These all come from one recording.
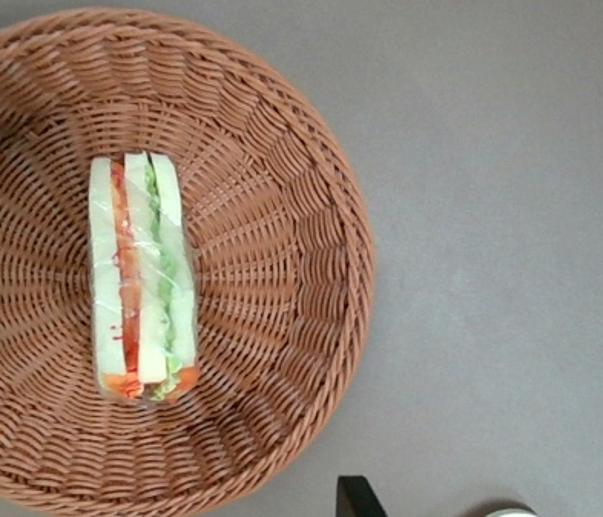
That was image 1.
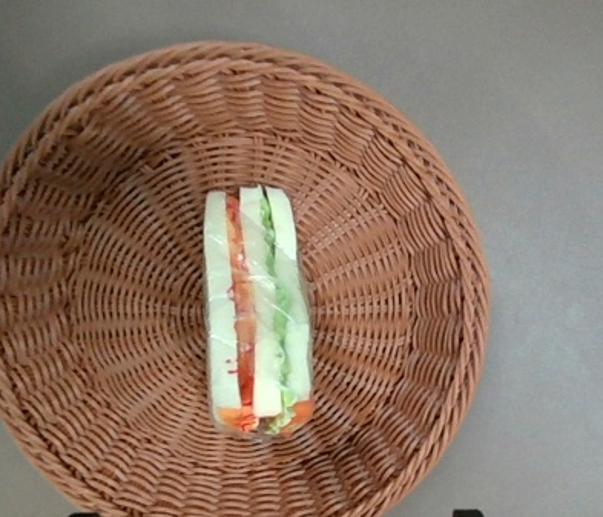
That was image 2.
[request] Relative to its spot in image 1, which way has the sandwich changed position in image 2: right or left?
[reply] Right.
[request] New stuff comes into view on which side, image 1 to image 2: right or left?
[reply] Left.
